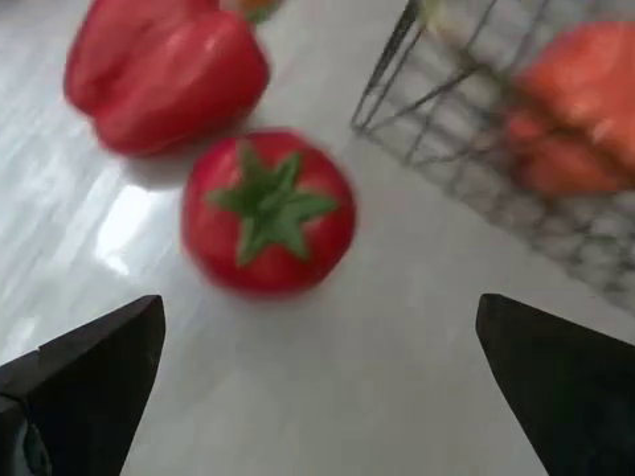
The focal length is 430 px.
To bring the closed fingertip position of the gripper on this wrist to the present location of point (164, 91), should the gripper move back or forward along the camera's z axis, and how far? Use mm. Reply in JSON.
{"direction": "forward", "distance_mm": 35}

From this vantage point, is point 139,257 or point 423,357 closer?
point 139,257

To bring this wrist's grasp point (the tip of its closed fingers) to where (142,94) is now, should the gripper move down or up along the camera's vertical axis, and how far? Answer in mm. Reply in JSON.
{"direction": "up", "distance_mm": 71}

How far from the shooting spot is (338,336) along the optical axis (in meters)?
0.213

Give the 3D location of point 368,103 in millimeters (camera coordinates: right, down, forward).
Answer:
(26, -71, 230)

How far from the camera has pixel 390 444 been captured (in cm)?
21.4

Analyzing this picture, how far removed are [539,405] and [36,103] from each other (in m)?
0.221

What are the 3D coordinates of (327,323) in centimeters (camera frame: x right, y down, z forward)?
(0.4, 4.2, 21.2)

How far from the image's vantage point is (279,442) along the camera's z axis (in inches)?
7.90

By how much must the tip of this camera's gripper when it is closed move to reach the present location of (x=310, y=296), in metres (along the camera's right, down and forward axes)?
(-0.005, 0.009, 0.102)

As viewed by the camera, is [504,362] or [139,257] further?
[139,257]

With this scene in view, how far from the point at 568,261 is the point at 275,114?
18.3cm

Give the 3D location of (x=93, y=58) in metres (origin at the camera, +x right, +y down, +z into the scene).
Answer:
(-0.080, -0.064, 0.146)

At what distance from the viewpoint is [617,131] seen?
20.6cm

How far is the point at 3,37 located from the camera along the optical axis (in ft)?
0.607

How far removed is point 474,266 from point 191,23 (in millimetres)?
180

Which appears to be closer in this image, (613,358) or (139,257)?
(613,358)

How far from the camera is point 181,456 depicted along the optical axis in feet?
0.624

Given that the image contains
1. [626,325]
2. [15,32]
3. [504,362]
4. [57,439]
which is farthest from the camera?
[626,325]

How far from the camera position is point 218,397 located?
0.197m

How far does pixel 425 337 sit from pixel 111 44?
19.1 centimetres

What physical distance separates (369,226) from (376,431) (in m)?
0.102

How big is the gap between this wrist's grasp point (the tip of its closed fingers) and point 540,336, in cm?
4.8

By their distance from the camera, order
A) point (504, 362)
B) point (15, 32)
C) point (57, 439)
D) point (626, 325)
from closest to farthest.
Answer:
point (57, 439), point (504, 362), point (15, 32), point (626, 325)

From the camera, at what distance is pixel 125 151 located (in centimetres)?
15.7

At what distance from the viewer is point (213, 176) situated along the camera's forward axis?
151mm

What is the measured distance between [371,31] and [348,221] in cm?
12.7
